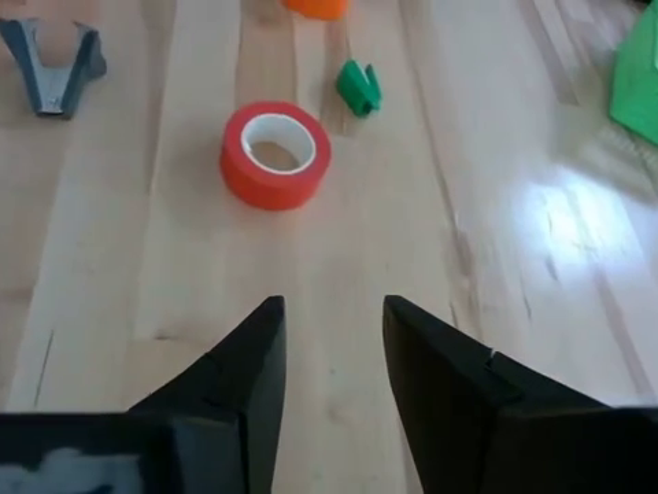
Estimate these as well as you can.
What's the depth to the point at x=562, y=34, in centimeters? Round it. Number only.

45

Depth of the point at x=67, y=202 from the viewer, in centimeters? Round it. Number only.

22

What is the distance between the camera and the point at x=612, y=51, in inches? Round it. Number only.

18

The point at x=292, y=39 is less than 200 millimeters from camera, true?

No.

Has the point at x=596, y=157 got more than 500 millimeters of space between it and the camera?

No.

